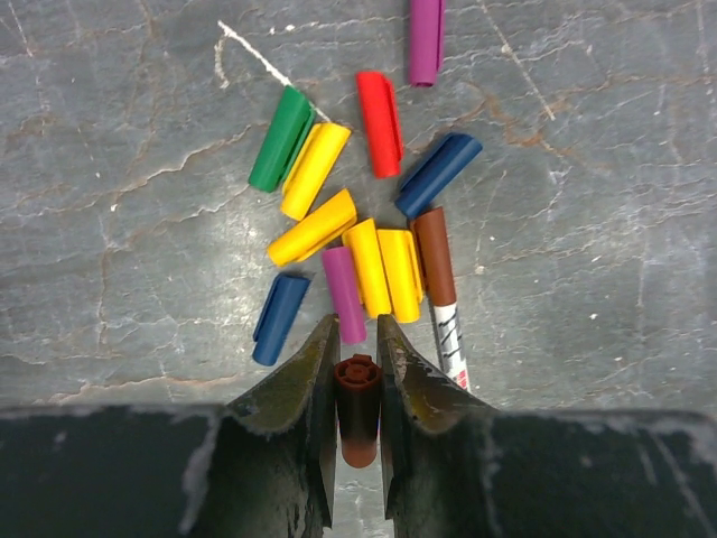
Using depth, how far is the spot at (574, 233) from the spot at (421, 202)? 0.074 m.
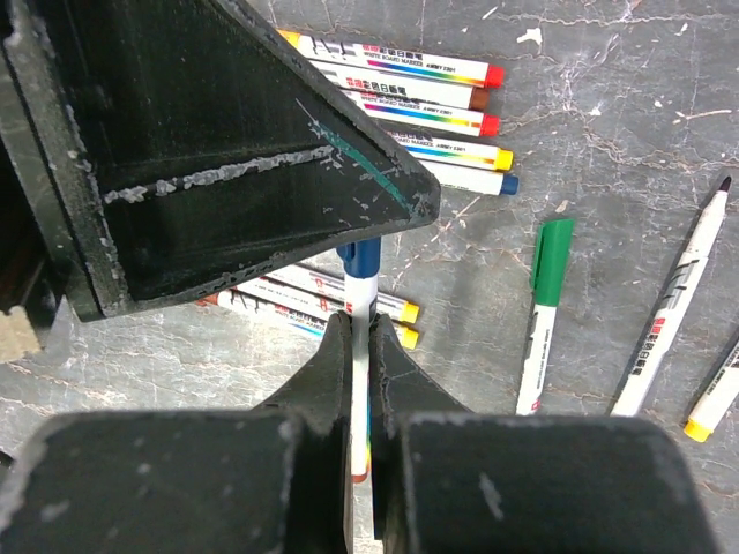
Using depth, how far is the spot at (374, 277) from the spot at (87, 80)? 0.085 m.
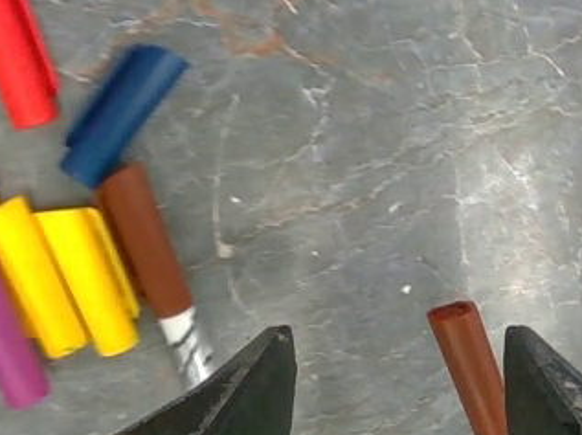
Using depth, how far is the spot at (162, 188) from the spot at (430, 111)? 0.086 m.
